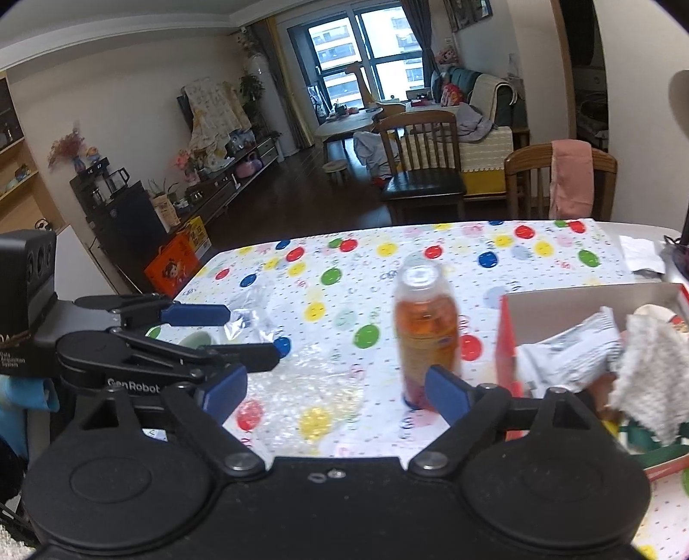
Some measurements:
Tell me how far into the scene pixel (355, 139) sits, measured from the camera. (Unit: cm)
Approximately 245.5 centimeters
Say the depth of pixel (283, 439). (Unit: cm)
Approximately 38.5 centimeters
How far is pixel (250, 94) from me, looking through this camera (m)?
Approximately 3.776 meters
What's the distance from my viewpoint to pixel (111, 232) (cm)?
Approximately 200.3 centimeters
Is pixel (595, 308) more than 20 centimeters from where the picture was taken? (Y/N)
Y
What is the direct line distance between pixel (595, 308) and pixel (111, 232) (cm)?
Approximately 272.7 centimeters
